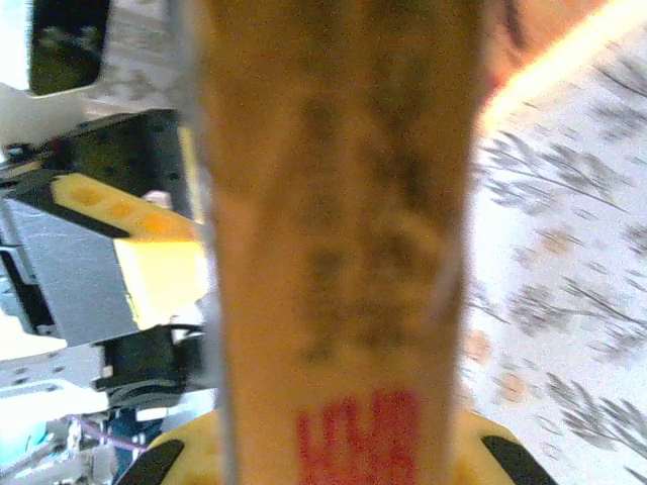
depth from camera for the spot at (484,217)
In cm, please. 21.0 centimetres
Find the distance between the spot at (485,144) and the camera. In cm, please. 21.0 centimetres
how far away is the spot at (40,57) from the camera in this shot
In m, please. 0.139 metres
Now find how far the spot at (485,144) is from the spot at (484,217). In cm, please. 3.9 centimetres
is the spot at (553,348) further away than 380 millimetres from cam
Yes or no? no
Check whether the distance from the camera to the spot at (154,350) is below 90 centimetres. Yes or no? yes
